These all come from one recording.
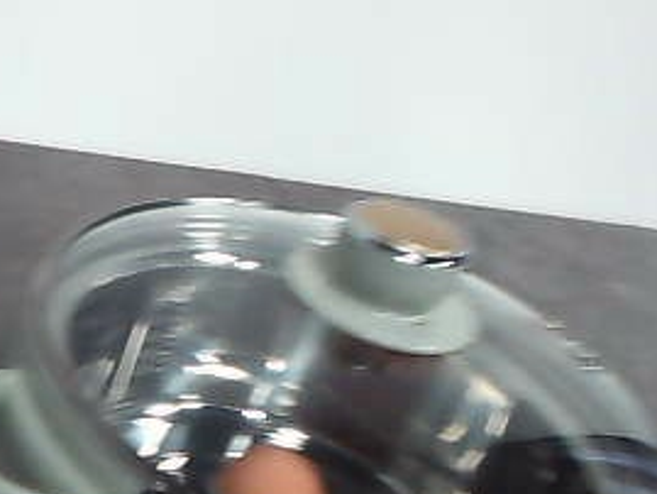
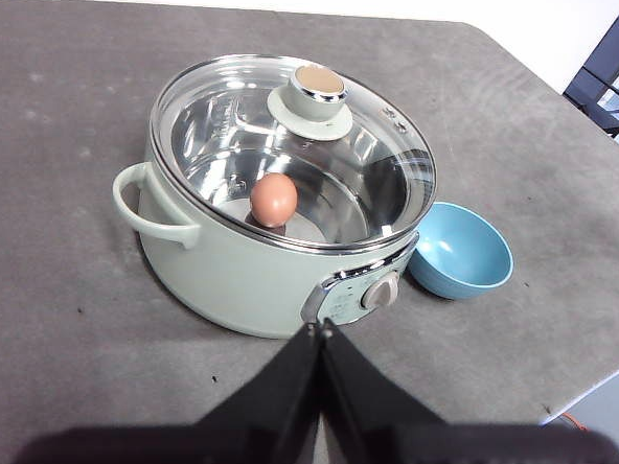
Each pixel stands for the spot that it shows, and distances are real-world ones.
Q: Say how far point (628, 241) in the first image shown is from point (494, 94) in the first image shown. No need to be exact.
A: Roughly 0.24m.
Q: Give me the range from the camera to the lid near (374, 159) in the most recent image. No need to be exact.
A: The depth is 0.47m.
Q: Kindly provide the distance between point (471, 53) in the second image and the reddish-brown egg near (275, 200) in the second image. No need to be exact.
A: About 0.78m.
